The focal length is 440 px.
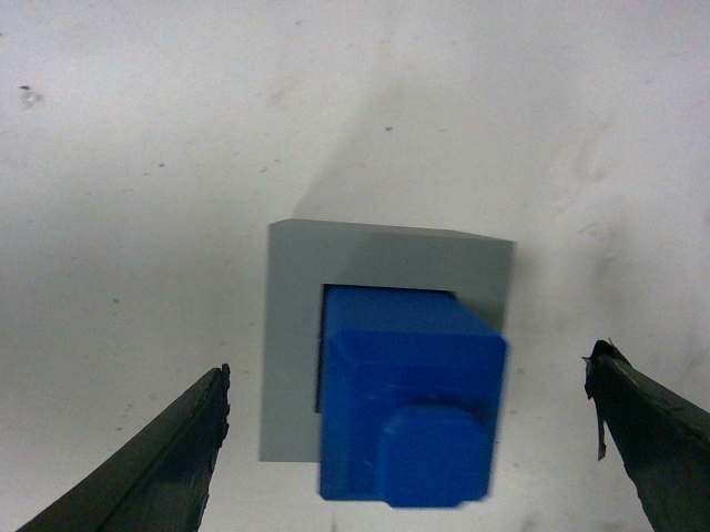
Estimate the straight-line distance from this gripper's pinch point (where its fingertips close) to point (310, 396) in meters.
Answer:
0.07

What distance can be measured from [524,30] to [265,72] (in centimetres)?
13.3

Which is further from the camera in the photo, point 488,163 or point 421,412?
point 488,163

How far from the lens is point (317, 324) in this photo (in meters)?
0.16

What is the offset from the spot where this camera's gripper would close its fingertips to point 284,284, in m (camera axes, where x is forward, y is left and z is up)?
(0.054, 0.033, 0.018)

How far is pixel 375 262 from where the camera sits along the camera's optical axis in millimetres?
154

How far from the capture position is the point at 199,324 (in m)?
0.23

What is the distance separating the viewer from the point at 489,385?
0.10 metres

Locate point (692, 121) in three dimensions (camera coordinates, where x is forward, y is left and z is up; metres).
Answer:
(0.240, -0.185, 0.082)

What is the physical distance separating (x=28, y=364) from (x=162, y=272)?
0.09 meters

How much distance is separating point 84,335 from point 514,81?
0.26 m

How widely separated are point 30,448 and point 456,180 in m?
0.26

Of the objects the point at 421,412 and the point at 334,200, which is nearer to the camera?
the point at 421,412

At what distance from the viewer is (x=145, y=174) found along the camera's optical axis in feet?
0.71

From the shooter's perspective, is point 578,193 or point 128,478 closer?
point 128,478

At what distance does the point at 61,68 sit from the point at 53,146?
1.44 inches

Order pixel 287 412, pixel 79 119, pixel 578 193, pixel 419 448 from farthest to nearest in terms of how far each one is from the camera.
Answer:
pixel 578 193, pixel 79 119, pixel 287 412, pixel 419 448

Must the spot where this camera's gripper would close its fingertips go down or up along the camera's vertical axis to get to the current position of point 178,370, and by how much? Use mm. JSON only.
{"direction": "down", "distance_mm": 30}

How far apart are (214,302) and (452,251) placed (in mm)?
130

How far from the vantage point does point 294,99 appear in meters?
0.22

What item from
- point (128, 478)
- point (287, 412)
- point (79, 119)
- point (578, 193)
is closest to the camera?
point (128, 478)

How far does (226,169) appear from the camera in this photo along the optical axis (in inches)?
8.59

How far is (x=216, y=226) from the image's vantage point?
0.22 metres

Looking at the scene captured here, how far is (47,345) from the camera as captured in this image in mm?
224

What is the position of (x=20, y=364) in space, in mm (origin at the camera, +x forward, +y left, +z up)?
(224, 172, -48)

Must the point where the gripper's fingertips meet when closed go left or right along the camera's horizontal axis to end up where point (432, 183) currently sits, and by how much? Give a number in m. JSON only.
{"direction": "right", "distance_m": 0.031}

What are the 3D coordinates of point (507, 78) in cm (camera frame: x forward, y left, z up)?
(22.4, -7.8, 9.9)
